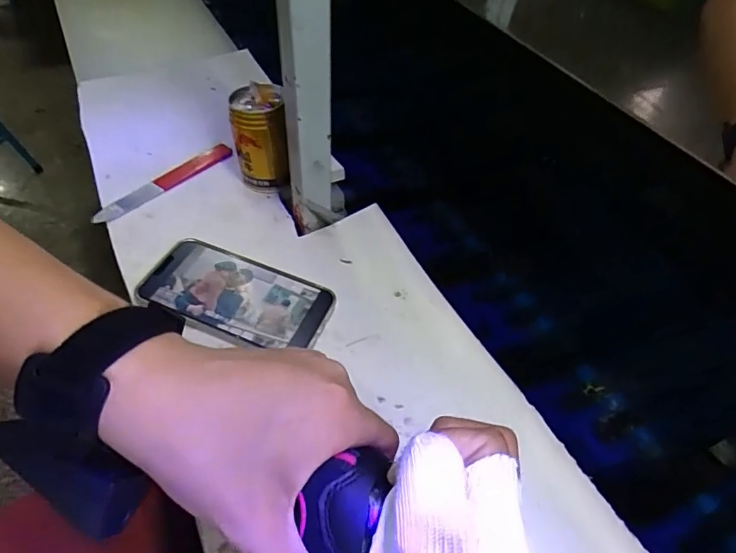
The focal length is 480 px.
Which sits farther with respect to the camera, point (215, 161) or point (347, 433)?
point (215, 161)

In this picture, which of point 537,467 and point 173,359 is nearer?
point 173,359

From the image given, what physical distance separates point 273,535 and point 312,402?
5.4 centimetres

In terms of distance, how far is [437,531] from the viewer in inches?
6.21

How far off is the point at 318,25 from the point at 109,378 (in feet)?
0.856

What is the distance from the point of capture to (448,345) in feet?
1.370

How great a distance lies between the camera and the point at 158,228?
0.495 m

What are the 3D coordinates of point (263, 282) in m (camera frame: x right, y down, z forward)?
(-0.094, 0.006, 0.434)

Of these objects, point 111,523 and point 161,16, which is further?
point 161,16

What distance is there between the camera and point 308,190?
1.460 ft

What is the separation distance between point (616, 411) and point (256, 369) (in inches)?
15.31

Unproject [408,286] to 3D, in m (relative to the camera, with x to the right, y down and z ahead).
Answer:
(0.038, 0.009, 0.453)

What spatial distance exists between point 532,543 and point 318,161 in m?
0.336

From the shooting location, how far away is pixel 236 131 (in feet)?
1.579

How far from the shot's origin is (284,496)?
198 millimetres

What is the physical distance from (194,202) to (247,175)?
6.2 centimetres

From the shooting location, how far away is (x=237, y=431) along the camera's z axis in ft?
0.653

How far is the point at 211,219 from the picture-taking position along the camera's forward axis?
50.4cm

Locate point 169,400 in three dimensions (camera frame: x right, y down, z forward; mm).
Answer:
(-81, 51, 198)

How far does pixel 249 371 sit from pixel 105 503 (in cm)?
8.9

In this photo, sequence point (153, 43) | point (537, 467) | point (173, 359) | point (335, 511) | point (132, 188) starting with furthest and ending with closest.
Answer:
point (153, 43) > point (132, 188) > point (537, 467) > point (173, 359) > point (335, 511)

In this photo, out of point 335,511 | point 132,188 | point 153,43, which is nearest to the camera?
point 335,511

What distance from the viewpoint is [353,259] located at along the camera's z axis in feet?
1.541
